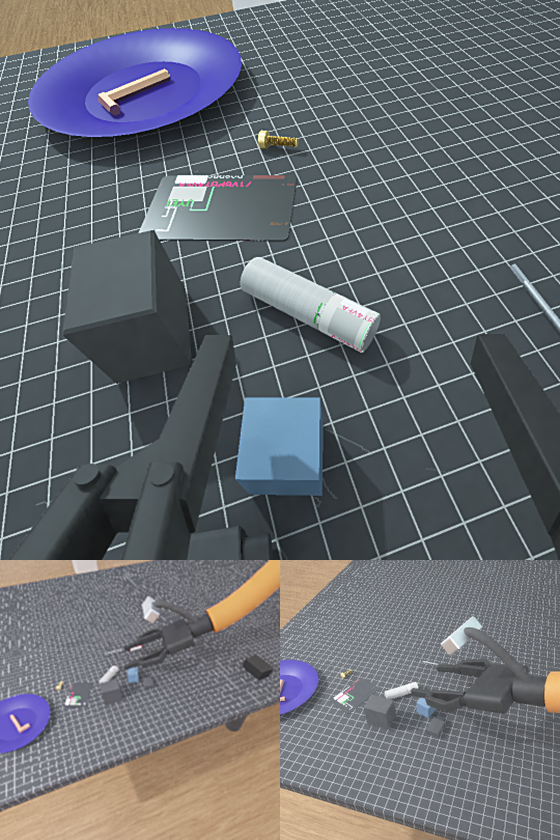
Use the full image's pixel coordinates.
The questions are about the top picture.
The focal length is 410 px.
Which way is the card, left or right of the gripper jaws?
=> Left.
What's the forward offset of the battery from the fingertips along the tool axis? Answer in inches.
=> 2.0 inches.
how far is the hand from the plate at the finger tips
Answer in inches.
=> 13.7 inches.
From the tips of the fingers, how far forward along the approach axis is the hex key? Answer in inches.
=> 9.7 inches.
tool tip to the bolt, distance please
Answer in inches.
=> 7.3 inches.
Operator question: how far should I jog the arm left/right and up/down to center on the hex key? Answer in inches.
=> 6.1 inches to the left; 1.7 inches up.
